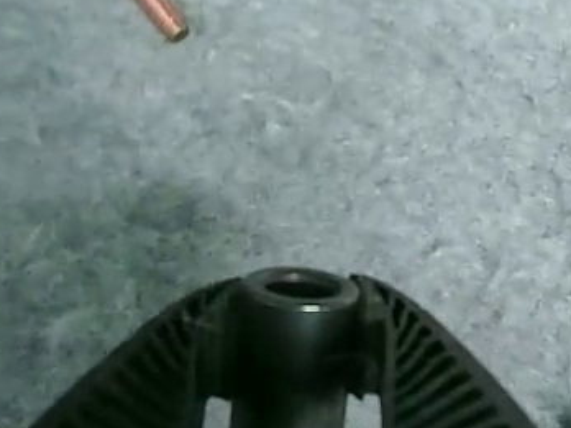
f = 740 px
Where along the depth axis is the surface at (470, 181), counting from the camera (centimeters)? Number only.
27.0
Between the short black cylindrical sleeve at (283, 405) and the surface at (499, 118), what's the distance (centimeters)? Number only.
20.3
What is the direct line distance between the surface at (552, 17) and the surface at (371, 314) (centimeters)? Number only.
25.7
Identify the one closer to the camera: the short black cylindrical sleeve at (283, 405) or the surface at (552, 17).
short black cylindrical sleeve at (283, 405)
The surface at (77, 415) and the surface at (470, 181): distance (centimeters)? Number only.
20.3
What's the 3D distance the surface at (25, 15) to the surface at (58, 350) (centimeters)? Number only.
12.5
